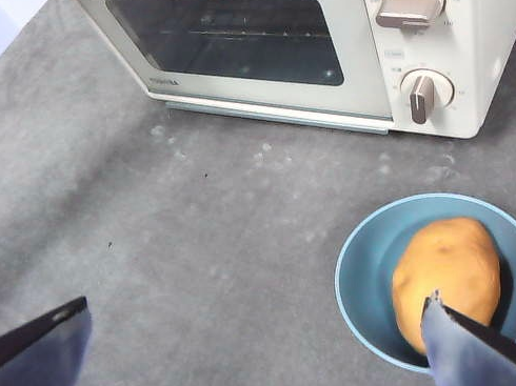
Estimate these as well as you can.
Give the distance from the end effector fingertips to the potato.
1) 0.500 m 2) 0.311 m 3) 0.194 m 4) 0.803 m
3)
